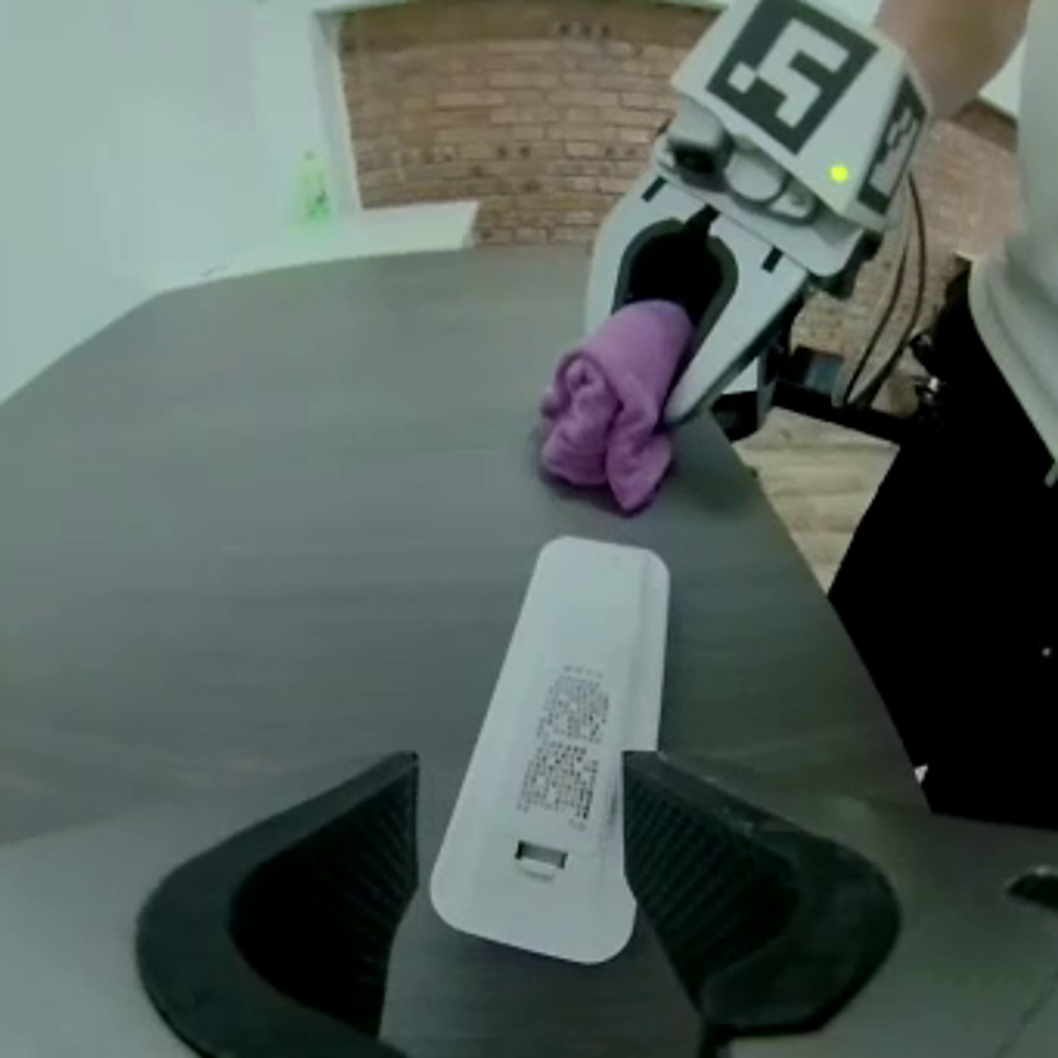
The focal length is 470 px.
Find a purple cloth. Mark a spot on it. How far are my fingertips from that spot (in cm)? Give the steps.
Where the fingertips would meet: at (549, 748), depth: about 11.0 cm
Purple cloth: at (612, 383), depth: about 19.2 cm
Forward = object depth - fingertip depth = 19.2 - 11.0 = 8.2 cm
Right of the fingertips: about 3.2 cm
Down from the fingertips: about -11.7 cm
Total distance = sqrt(forward^2 + right^2 + down^2) = sqrt(8.2^2 + 3.2^2 + (-11.7)^2) = 14.6 cm
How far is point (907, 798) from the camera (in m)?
0.115
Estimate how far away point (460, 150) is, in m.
1.297
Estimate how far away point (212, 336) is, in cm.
45.4
